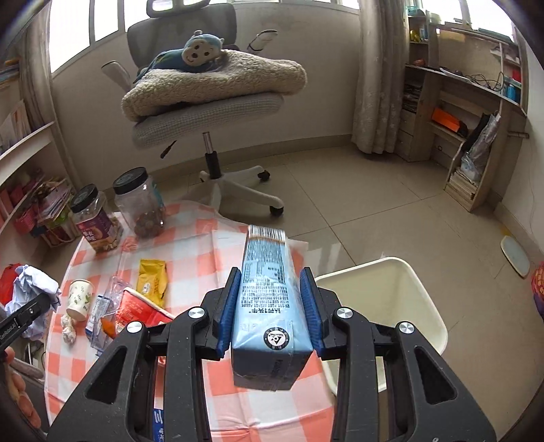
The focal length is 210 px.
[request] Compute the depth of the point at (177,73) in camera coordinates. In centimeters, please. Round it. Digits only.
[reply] 42
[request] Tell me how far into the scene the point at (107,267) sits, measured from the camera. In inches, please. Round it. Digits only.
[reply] 16
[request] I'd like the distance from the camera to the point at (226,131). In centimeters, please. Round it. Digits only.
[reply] 122
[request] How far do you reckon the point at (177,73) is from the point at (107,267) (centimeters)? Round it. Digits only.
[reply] 54
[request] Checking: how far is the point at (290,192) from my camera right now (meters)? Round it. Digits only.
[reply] 1.04
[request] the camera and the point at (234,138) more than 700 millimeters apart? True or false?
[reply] True.
